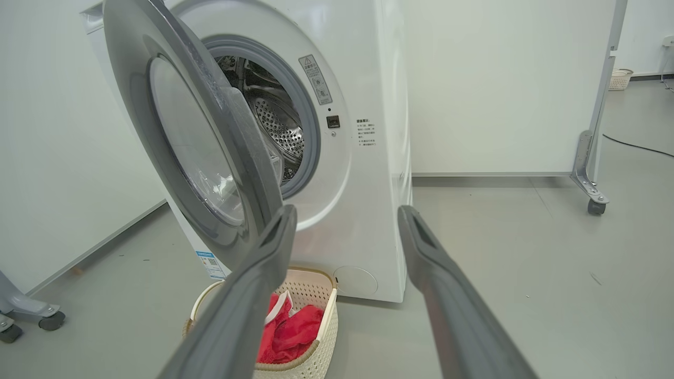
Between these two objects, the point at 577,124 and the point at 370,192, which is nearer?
the point at 370,192

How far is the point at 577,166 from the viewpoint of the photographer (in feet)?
2.501

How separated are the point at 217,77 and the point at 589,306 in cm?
70.3

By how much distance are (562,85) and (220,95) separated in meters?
0.915

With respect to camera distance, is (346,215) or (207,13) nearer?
(207,13)

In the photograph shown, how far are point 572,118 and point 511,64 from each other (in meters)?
0.240

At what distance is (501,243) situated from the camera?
0.674 metres

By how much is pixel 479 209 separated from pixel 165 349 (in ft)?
3.296

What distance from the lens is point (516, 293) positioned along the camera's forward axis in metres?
0.532

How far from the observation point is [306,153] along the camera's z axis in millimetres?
517

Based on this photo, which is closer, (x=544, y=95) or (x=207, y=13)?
(x=207, y=13)

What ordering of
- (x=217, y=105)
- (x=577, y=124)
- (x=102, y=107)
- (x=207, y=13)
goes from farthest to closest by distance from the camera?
(x=102, y=107)
(x=577, y=124)
(x=207, y=13)
(x=217, y=105)

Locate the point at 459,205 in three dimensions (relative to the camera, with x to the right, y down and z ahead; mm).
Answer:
(436, -14, 891)

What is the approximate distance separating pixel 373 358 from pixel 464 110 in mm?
780

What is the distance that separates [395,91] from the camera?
0.479 meters

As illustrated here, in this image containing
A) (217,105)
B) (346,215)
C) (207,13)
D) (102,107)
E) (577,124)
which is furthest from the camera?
(102,107)

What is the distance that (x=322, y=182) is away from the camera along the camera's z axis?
0.541 metres

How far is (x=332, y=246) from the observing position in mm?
605

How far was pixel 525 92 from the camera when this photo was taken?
741mm

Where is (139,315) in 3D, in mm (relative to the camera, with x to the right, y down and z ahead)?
(-605, 331, 791)

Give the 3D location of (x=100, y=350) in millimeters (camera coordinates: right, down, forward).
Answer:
(-645, 393, 688)

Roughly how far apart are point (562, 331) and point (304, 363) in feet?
1.519

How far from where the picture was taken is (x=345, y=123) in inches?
18.01
